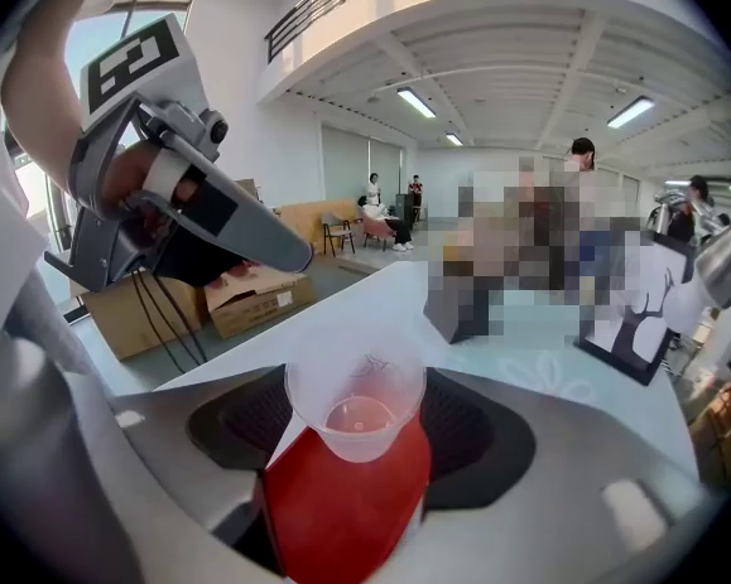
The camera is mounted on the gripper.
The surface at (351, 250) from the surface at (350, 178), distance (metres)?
1.63 meters
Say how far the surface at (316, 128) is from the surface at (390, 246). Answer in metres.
2.68 meters
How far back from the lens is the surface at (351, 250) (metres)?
3.58 meters
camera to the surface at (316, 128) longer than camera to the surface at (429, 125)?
no
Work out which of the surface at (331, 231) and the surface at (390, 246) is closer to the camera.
the surface at (331, 231)
